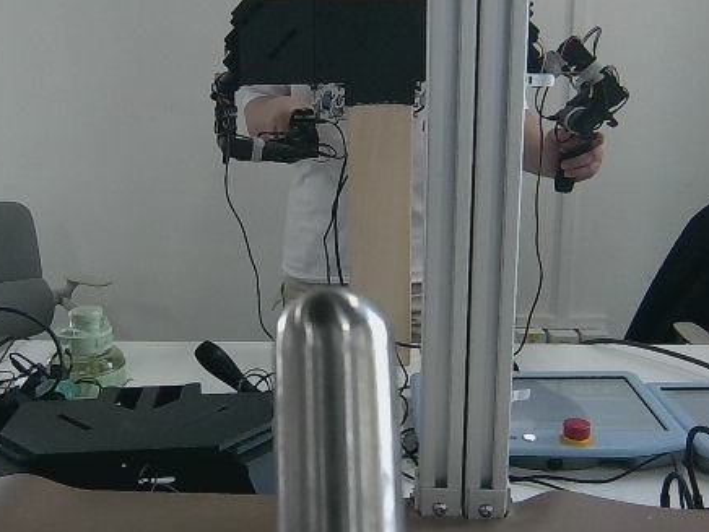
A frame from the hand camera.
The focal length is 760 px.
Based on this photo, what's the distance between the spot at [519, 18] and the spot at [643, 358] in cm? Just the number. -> 83.6
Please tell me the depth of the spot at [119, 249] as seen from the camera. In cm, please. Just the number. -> 254.8
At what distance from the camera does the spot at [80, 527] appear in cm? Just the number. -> 53.6
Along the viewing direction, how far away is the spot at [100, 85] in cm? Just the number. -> 242.0
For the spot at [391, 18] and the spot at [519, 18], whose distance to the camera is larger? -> spot at [391, 18]
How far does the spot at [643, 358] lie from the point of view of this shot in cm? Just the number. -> 119.3
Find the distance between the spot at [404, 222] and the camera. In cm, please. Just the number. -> 113.5
